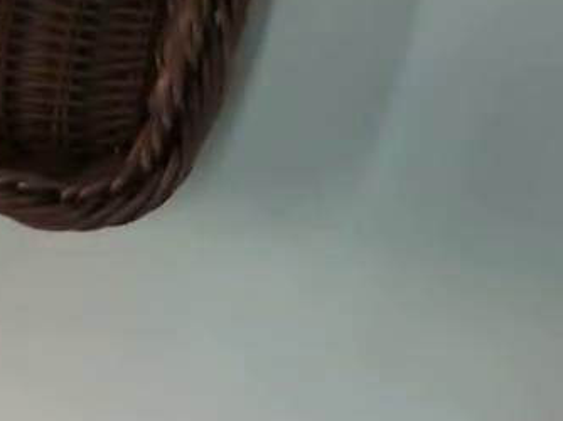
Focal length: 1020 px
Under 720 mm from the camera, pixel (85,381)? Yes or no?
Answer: Yes
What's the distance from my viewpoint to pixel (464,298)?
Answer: 351 mm
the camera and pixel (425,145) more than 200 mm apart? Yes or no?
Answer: Yes
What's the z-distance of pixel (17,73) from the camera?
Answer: 376 mm
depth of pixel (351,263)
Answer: 360 mm
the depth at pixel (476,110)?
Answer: 368 mm
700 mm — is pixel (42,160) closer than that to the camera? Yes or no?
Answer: Yes
